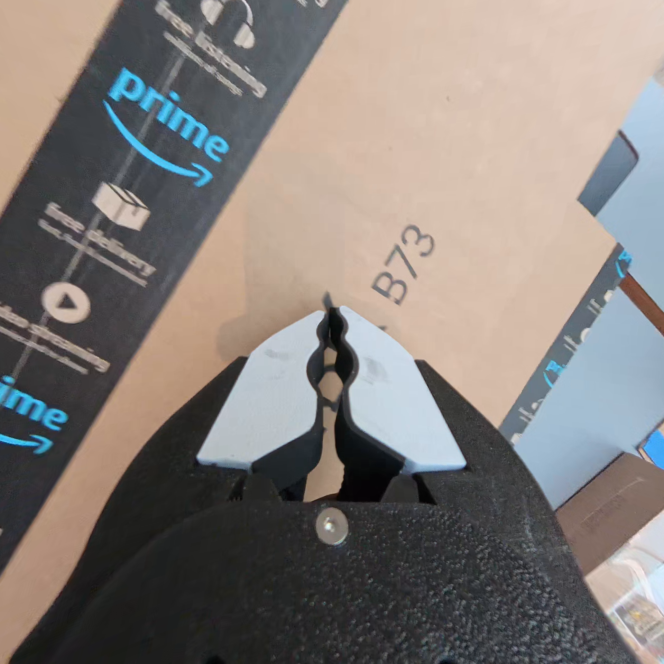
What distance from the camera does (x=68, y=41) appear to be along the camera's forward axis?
115 millimetres

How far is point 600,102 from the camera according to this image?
0.16m

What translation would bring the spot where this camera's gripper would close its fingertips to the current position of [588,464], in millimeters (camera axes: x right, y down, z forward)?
(340, 185, 225)

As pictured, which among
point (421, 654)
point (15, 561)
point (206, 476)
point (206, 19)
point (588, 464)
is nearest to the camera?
point (421, 654)

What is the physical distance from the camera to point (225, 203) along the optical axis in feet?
0.43

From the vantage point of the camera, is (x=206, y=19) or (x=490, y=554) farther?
(x=206, y=19)

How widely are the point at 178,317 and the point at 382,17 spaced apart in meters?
0.17

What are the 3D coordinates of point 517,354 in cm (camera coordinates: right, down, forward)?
(11.9, 1.5, 17.8)

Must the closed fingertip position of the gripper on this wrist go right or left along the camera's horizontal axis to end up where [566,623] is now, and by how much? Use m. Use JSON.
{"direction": "right", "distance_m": 0.034}

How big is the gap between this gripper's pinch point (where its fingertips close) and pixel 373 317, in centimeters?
2.6

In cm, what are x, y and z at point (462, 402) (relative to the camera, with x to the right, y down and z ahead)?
(3.7, 2.0, 8.0)

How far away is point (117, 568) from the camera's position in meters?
0.05

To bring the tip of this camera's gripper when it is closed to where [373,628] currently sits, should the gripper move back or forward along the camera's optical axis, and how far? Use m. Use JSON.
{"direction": "back", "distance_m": 0.105}

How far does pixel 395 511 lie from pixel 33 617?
228 mm

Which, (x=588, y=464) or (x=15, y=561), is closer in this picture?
(x=15, y=561)

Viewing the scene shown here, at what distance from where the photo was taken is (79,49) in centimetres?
11.6

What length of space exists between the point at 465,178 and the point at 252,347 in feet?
0.48

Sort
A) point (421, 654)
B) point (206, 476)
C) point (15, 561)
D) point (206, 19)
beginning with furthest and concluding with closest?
point (15, 561)
point (206, 19)
point (206, 476)
point (421, 654)

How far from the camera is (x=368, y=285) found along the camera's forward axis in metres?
0.15

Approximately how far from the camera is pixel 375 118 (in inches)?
5.45

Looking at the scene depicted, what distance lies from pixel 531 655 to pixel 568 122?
0.23 metres

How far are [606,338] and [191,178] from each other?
46.1cm

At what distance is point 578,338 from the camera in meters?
0.19

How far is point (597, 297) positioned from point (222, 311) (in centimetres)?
23.6

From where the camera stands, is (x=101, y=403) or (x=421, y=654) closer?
(x=421, y=654)

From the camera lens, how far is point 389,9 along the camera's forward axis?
13.2cm

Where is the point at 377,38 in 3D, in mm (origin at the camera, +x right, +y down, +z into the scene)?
(22, -140, 133)
